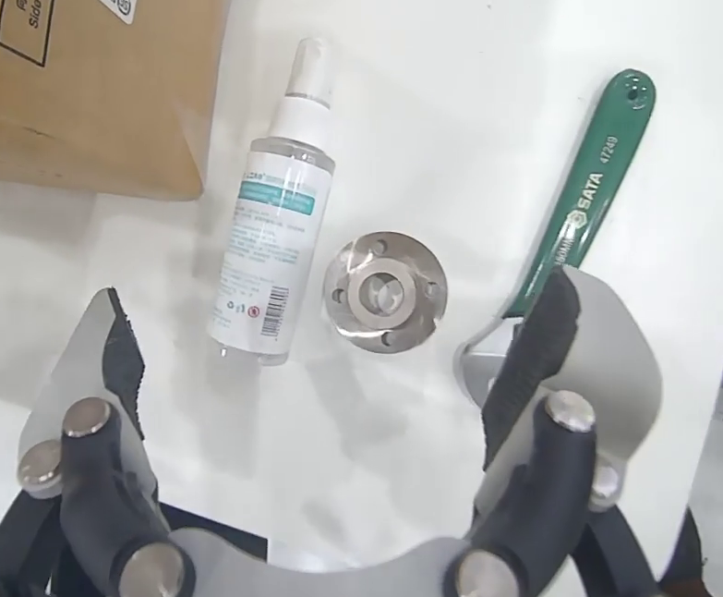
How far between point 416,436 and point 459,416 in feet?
0.073

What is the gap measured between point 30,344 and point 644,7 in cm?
35.8

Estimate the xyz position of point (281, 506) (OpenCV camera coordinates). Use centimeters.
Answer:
(-4.3, 10.6, 22.7)

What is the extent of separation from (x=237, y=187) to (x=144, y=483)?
0.173 metres

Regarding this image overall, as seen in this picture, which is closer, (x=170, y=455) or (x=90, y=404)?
(x=90, y=404)

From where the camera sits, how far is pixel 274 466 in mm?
225

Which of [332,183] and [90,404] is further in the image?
[332,183]

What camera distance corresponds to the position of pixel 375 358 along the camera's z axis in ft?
0.700

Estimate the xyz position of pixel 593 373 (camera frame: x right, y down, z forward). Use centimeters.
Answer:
(4.4, 1.4, 8.7)

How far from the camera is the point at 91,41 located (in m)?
0.131

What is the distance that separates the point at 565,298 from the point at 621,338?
0.014 metres

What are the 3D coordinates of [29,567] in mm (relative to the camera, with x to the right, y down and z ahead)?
(-54, 44, 67)

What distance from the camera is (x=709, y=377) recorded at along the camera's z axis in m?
0.191

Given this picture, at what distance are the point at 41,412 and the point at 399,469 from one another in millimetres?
165

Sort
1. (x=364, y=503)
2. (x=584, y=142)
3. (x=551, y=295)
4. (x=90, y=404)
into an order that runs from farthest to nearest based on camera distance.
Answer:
1. (x=364, y=503)
2. (x=584, y=142)
3. (x=551, y=295)
4. (x=90, y=404)

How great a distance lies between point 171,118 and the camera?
0.181 metres

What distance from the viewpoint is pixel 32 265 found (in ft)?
0.793

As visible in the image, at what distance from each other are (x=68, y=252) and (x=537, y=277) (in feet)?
0.807

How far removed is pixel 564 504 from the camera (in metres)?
0.069

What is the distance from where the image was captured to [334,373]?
217 millimetres

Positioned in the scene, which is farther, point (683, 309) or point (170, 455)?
point (170, 455)

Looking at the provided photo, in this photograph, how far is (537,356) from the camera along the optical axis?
96mm

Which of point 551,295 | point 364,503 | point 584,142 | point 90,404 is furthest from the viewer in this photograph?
point 364,503
